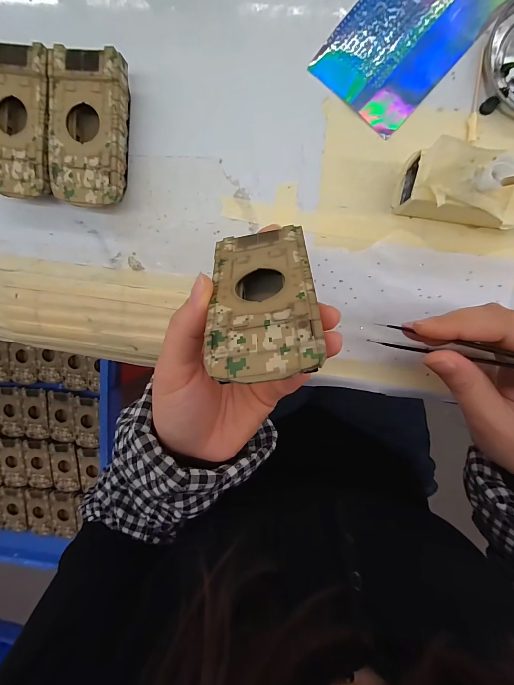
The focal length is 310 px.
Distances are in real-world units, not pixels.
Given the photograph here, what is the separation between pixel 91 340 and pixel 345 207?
0.22 metres

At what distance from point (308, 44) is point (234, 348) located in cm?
23.1

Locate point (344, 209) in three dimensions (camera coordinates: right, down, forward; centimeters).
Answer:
(6.3, -9.7, 22.5)

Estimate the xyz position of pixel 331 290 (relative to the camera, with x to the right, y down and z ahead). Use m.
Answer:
(0.056, -0.039, 0.233)

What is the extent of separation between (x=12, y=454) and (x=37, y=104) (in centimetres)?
62.0

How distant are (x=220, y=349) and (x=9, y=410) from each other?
0.66 m

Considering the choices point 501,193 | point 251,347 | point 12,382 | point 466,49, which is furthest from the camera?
point 12,382

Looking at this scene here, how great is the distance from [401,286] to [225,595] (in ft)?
0.72

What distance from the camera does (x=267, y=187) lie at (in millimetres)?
228

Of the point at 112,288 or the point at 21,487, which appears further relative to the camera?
the point at 21,487

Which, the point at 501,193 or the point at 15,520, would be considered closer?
the point at 501,193

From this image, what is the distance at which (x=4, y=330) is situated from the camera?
0.890 ft

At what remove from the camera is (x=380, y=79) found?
0.690 ft

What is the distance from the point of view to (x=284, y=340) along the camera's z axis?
0.414ft

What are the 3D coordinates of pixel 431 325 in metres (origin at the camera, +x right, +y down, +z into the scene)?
(0.100, -0.010, 0.179)

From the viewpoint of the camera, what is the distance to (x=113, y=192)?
0.722 feet

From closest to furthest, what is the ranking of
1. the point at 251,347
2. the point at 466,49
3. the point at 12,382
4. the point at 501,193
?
the point at 251,347, the point at 501,193, the point at 466,49, the point at 12,382

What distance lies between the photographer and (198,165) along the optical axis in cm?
23.1

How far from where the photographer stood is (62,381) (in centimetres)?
56.9

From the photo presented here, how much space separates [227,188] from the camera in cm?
23.2

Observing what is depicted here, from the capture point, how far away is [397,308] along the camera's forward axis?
0.751 ft

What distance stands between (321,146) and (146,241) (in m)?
0.15

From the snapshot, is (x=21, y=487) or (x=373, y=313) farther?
(x=21, y=487)
